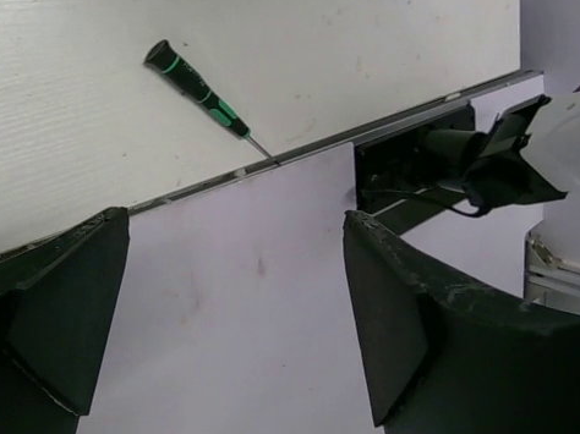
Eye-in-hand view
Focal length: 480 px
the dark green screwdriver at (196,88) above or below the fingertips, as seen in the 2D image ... Above.
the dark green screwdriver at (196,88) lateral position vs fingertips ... 3.3 cm left.
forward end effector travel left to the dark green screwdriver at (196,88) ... 17.2 cm.
